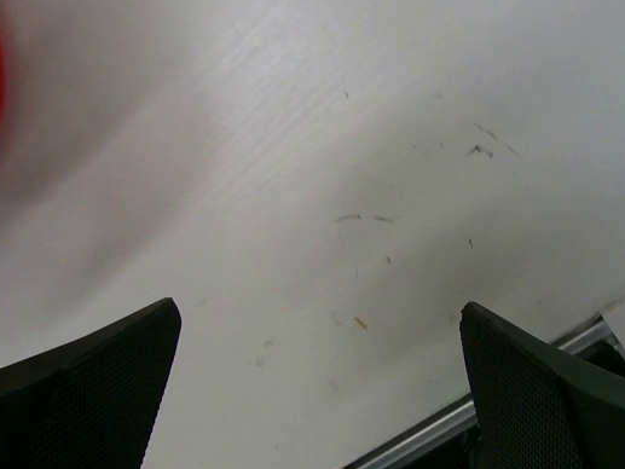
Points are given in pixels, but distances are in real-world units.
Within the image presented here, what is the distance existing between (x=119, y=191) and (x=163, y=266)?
0.056 metres

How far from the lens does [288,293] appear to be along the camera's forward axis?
0.310m

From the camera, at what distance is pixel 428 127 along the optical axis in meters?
0.274

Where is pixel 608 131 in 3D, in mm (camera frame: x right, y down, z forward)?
(166, -58, 258)

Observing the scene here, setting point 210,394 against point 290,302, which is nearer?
point 290,302

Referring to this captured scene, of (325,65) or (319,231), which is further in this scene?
(319,231)

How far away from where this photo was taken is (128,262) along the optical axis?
32.5cm

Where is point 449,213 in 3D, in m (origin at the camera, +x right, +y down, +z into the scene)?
(0.082, -0.013, 0.282)

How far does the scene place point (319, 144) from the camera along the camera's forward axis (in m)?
0.286

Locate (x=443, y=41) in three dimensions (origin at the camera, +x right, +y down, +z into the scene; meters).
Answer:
(0.073, -0.107, 0.263)

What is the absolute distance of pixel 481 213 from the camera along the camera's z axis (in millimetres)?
279

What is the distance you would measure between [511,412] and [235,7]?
0.855 ft

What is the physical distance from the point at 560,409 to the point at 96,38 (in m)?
0.315

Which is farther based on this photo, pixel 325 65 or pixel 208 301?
pixel 208 301

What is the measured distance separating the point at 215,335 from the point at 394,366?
0.124 meters

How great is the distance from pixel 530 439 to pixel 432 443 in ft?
0.823

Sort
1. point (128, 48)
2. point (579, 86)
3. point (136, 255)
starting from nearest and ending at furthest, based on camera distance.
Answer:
point (579, 86) → point (128, 48) → point (136, 255)

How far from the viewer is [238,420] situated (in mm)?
338

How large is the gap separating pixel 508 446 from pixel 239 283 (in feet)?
0.767

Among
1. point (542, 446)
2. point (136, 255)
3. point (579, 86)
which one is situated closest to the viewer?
point (542, 446)

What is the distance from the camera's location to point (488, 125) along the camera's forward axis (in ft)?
0.879

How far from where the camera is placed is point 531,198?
0.272m

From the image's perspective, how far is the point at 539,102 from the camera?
0.261 metres
